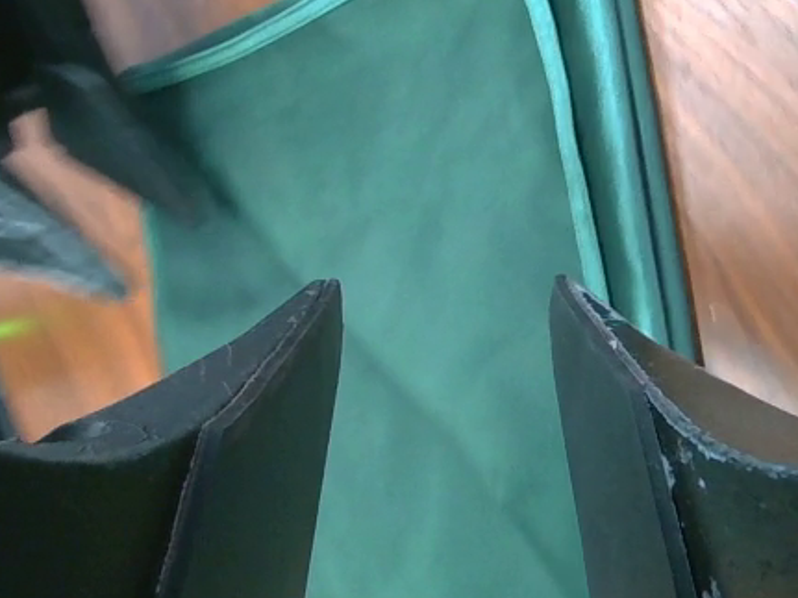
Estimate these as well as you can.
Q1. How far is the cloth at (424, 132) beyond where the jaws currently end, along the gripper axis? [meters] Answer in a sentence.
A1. The gripper's remaining advance to be level with the cloth is 0.094 meters.

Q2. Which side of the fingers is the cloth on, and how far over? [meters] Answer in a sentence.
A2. The TCP must translate sideways to align with the cloth, by 0.007 meters left.

